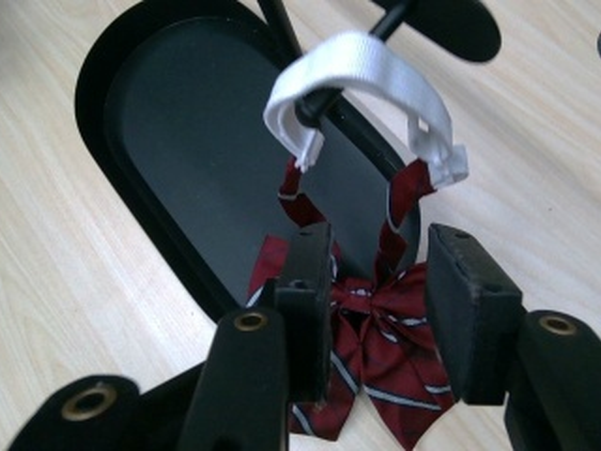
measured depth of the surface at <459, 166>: 126 mm
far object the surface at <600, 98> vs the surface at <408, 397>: the surface at <600, 98>
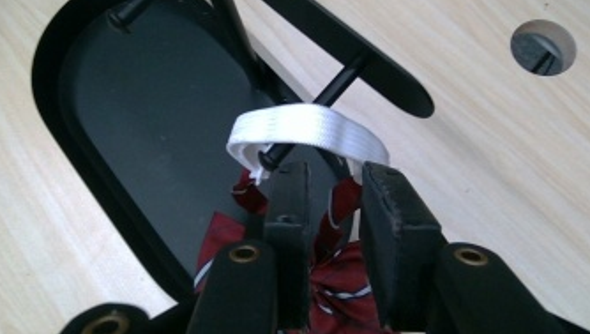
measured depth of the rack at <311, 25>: 115 mm
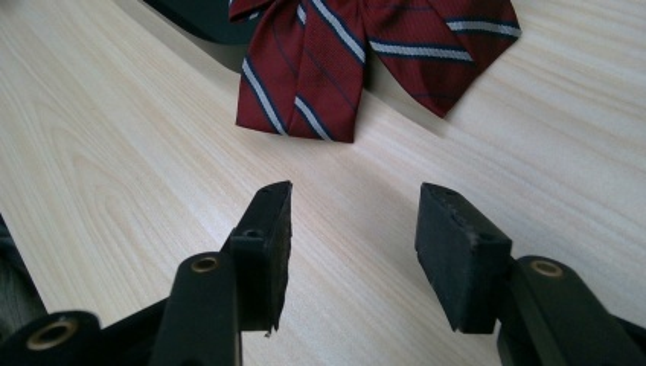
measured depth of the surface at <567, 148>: 137 mm
